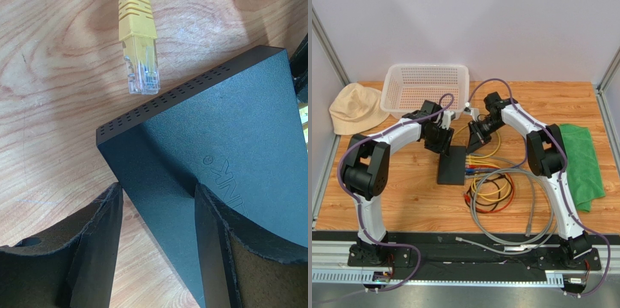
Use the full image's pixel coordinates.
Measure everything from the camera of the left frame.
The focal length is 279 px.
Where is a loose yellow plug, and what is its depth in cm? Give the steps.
Location: (140, 51)
Endpoints: (122, 48), (155, 46)
Apparent size = sqrt((155 - 122)**2 + (48 - 46)**2) = 33 px
Actual size ~ 1.4 cm
Depth = focal length * actual size / apparent size = 279 * 1.4 / 33 = 11.8 cm
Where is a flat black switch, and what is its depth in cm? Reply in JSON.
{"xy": [229, 140], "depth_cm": 14.2}
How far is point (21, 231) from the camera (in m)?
0.17
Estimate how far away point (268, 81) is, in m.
0.13
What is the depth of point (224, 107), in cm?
13.4
